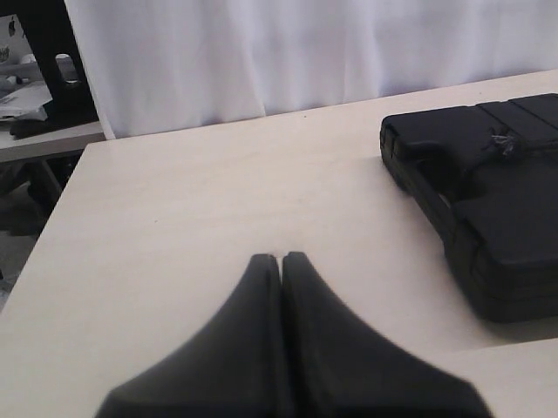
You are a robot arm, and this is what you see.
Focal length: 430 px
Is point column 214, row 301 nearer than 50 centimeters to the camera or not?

yes

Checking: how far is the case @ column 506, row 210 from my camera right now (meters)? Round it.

approx. 0.32 meters

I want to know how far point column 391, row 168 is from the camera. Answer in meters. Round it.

approx. 0.48 meters

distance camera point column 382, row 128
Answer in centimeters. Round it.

approx. 50 centimeters

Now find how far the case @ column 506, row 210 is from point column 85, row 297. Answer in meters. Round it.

approx. 0.35 meters

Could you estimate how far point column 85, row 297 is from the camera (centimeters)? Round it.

approx. 38 centimeters

